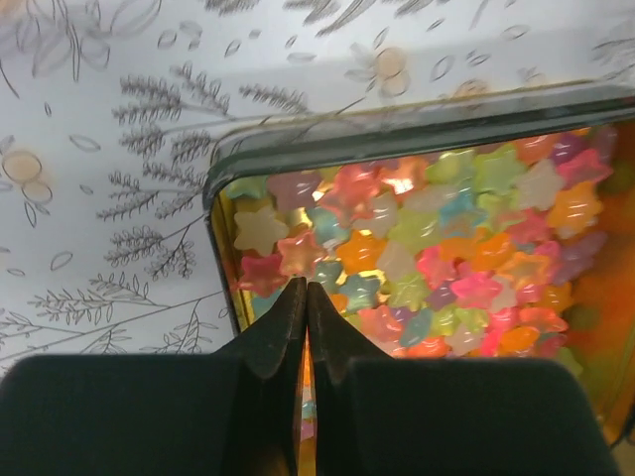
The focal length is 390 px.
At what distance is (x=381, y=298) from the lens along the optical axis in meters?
0.179

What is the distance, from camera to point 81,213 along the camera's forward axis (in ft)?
0.491

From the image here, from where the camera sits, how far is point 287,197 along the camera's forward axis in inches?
5.92

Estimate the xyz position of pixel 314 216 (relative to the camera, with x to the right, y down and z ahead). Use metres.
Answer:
(0.002, -0.010, 0.156)

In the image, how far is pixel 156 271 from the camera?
0.166 metres

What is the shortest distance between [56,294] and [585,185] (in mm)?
228

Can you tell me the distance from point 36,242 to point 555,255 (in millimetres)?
222

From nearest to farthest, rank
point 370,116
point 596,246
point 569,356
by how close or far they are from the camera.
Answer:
1. point 370,116
2. point 596,246
3. point 569,356

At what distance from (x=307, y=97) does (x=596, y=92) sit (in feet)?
0.410

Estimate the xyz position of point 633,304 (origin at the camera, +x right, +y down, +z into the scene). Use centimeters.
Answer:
(15.3, 3.0, 18.1)

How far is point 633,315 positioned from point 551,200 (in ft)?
0.252

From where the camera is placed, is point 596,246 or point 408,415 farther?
point 596,246

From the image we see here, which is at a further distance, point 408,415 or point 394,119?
point 394,119

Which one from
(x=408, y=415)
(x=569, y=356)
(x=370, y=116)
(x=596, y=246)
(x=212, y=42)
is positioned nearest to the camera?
(x=408, y=415)

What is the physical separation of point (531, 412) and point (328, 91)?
135 millimetres

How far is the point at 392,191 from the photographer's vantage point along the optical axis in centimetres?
15.4

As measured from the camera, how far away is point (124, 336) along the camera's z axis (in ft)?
0.583

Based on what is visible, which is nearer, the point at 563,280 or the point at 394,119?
the point at 394,119

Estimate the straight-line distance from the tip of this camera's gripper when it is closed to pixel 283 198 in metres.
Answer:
0.036

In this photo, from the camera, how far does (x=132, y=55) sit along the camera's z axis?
0.129 metres

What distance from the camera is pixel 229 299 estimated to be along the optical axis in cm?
16.7

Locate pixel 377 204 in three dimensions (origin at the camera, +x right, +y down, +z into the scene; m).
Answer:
(0.027, -0.015, 0.156)

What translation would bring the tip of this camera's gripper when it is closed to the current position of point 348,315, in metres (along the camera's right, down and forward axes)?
(0.019, 0.016, 0.031)

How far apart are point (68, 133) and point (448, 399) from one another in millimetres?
151

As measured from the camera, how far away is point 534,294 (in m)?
0.191

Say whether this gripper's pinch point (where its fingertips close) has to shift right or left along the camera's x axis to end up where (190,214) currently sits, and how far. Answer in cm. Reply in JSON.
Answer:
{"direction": "left", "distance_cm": 4.7}

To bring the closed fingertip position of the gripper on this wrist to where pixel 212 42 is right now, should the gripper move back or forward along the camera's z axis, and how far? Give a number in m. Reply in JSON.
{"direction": "back", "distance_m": 0.018}
